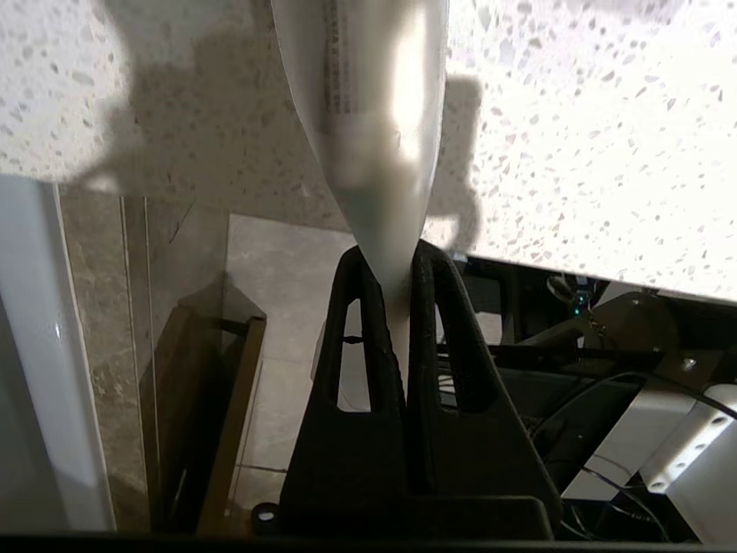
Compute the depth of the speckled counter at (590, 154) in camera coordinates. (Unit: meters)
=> 0.193 m
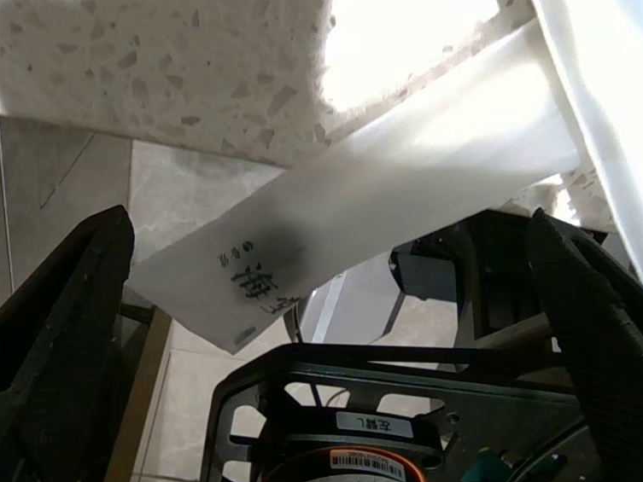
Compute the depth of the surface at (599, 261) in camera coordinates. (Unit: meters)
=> 0.113 m
